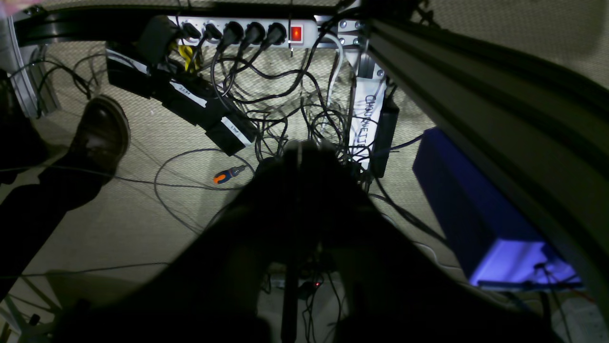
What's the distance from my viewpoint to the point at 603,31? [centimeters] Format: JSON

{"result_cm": 33.6}

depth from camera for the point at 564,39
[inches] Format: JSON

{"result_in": 13.6}

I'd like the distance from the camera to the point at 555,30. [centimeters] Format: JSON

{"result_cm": 34.1}

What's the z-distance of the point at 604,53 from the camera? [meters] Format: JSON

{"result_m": 0.351}

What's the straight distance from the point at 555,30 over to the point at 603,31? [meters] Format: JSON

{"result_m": 0.064}

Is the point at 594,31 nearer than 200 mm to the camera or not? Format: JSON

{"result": false}

